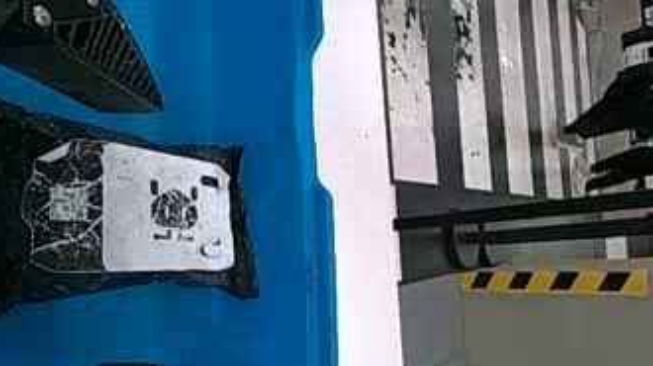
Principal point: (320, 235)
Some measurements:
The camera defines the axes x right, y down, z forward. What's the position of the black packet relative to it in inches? (-4.2, 0.3, 6.5)
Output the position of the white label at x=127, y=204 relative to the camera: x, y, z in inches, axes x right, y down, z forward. (-3.3, -0.5, 7.2)
